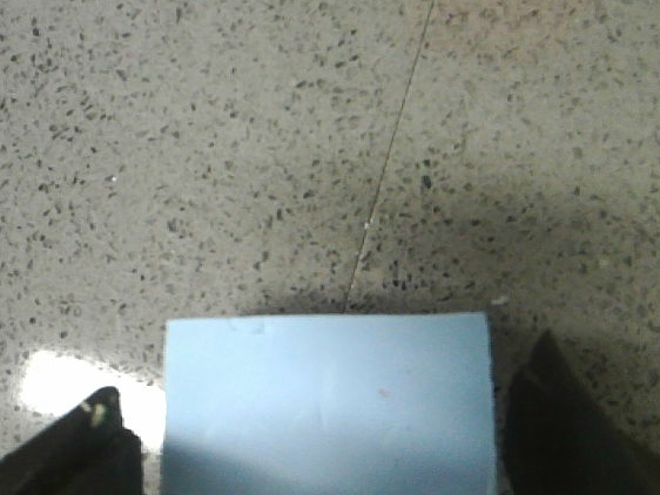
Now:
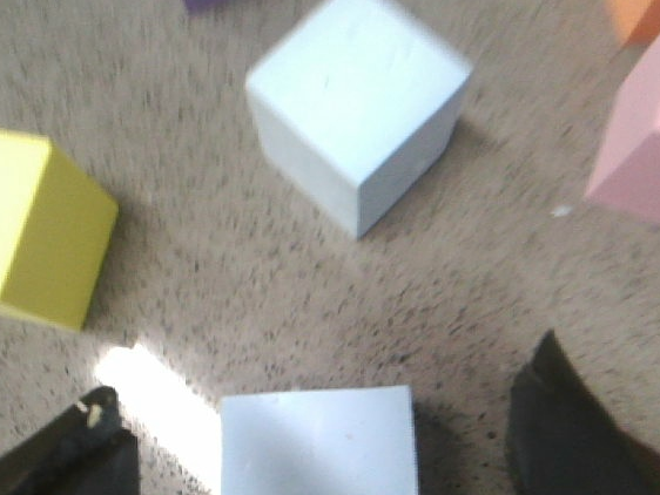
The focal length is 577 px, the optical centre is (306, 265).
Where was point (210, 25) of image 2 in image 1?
out of view
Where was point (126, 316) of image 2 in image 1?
out of view
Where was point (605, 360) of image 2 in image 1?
[28, 181]
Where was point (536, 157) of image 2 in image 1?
out of view
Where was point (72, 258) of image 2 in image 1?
out of view
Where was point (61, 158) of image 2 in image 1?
out of view
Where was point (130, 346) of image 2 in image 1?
out of view
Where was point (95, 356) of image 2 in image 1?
out of view
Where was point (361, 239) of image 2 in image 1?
out of view
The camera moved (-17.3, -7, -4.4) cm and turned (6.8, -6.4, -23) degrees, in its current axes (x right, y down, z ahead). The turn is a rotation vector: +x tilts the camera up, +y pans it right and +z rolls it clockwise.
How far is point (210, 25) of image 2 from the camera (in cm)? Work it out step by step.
Same point in image 1: out of view, so can't triangulate
Estimated depth ≈ 29.4 cm
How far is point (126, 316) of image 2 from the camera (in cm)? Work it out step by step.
Same point in image 1: out of view, so can't triangulate
Estimated depth ≈ 25.6 cm
